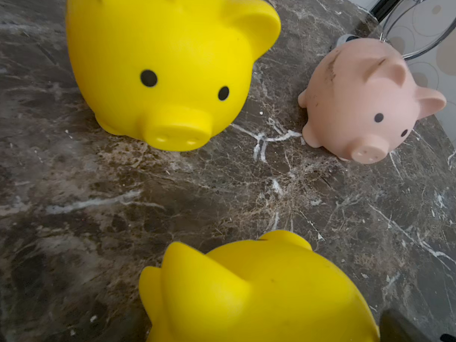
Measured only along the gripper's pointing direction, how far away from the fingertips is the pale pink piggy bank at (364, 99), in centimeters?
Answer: Approximately 15.9 centimeters.
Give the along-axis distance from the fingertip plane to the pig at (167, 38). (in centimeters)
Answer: Approximately 6.1 centimeters.
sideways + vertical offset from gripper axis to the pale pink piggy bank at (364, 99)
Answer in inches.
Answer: Right 3.5 inches / up 1.9 inches.
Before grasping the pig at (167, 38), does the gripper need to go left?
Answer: Yes.
